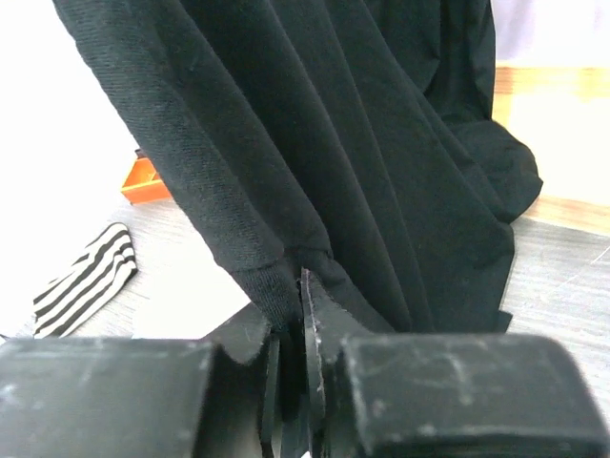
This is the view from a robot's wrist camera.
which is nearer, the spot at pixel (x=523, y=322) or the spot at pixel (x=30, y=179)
That's the spot at pixel (x=523, y=322).

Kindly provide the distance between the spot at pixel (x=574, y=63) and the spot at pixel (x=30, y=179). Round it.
I get 94 cm.

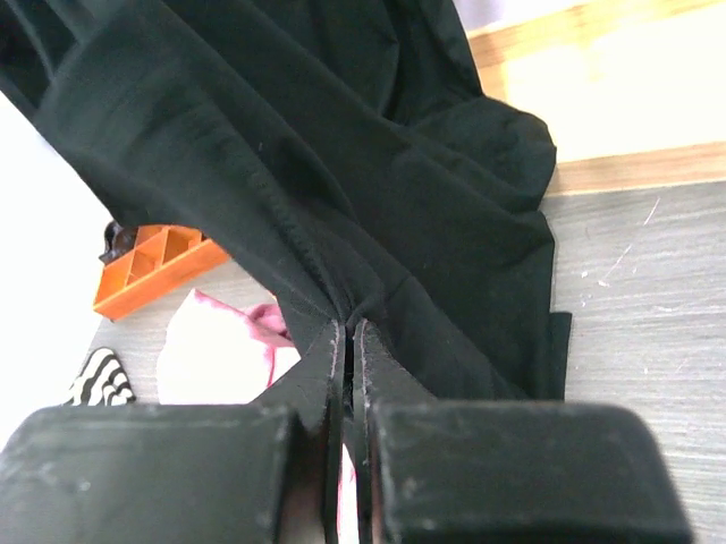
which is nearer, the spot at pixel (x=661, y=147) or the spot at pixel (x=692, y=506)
That's the spot at pixel (x=692, y=506).

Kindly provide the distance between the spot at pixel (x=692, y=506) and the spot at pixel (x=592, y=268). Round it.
I get 19 cm.

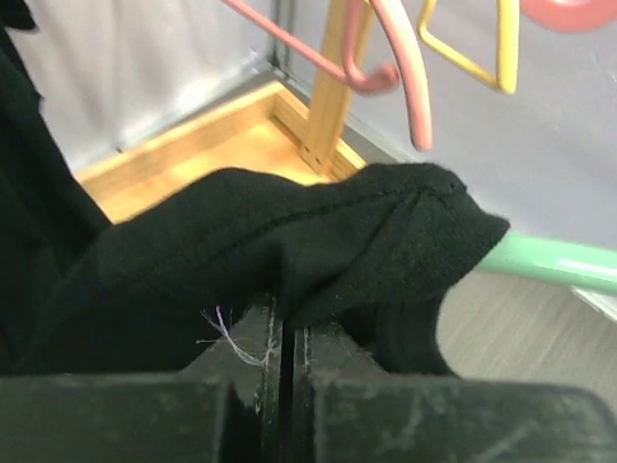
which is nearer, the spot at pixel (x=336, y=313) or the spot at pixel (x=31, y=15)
That's the spot at pixel (x=336, y=313).

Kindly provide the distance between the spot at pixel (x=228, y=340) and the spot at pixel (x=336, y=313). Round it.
I get 2 cm.

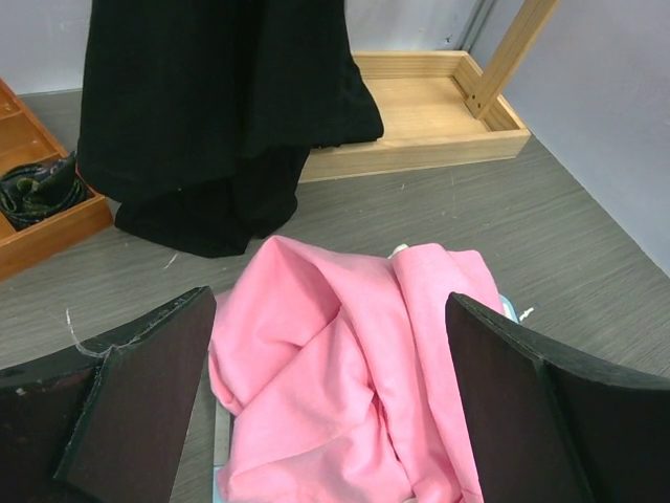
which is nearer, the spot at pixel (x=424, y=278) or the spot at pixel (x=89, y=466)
That's the spot at pixel (x=89, y=466).

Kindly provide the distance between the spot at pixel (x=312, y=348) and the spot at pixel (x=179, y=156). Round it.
I get 18 cm.

